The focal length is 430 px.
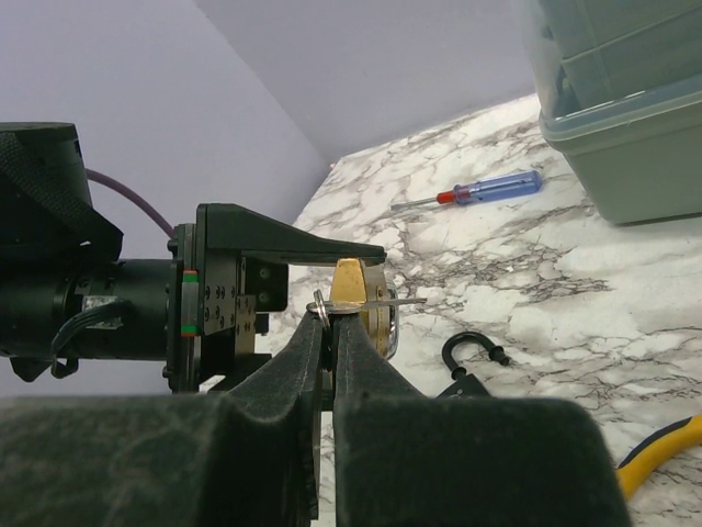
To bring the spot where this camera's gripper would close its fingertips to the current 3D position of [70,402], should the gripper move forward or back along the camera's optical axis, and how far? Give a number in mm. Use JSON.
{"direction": "back", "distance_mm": 113}

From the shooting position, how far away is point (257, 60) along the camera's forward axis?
0.784 metres

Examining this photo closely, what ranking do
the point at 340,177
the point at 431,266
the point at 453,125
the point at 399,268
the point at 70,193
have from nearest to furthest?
1. the point at 70,193
2. the point at 431,266
3. the point at 399,268
4. the point at 453,125
5. the point at 340,177

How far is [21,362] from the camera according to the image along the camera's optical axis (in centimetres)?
23.0

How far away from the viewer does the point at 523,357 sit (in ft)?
1.071

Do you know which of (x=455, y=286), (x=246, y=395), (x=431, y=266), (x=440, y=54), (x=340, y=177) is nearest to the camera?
(x=246, y=395)

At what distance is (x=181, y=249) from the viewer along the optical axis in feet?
0.647

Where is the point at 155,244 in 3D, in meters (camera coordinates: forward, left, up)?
(0.677, 0.315, 0.035)

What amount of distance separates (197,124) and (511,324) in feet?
2.040

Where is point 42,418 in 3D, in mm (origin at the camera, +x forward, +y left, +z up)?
(34, 25, -12)

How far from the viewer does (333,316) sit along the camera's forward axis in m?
0.136

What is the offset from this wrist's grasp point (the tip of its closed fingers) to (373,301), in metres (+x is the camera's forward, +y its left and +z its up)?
(0.018, -0.013, 0.006)

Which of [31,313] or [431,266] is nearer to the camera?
[31,313]

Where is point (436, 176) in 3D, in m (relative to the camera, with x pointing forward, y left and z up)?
(0.592, -0.112, 0.124)

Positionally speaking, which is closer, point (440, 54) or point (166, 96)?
point (440, 54)

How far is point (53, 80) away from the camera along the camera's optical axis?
59.3cm

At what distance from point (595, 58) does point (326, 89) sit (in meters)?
0.570

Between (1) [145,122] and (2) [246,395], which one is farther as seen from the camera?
(1) [145,122]

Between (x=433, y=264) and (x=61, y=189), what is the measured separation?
348 mm

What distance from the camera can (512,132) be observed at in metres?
0.549

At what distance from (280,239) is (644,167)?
26.1 cm

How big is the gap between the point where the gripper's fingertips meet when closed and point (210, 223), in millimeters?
82

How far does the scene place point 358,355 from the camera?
103 millimetres

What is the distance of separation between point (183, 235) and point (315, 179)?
0.719 m

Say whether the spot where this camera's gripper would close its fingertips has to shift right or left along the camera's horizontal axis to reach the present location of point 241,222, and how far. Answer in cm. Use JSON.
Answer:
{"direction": "left", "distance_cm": 4.4}

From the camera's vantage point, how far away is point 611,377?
0.913ft

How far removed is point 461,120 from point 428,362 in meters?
0.431
